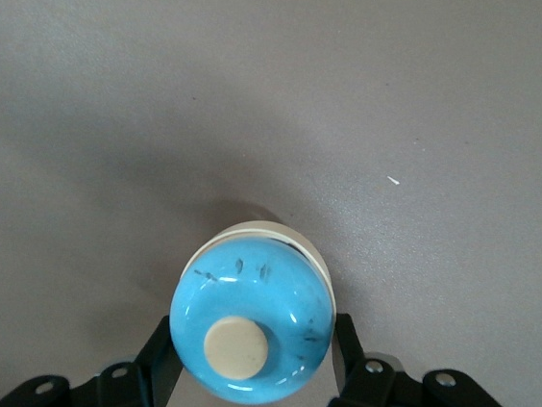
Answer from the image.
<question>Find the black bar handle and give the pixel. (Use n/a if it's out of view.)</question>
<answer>n/a</answer>
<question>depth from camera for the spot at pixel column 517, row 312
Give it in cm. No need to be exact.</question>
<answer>18 cm</answer>
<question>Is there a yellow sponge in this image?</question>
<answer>No</answer>
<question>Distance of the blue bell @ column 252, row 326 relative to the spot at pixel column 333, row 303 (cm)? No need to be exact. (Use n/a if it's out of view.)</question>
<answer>4 cm</answer>
